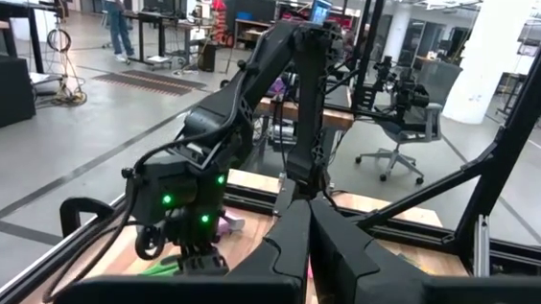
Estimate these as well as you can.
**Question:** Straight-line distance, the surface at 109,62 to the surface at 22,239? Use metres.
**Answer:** 4.67

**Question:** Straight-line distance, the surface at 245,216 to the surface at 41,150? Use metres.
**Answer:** 2.73

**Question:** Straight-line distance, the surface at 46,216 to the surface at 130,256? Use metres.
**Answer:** 1.78

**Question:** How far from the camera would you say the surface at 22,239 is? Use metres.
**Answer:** 1.73

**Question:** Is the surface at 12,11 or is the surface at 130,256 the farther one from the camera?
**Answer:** surface at 12,11

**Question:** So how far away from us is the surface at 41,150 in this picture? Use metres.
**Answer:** 2.69

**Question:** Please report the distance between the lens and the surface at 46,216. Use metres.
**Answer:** 1.93

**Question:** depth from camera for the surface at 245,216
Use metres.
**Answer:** 0.71

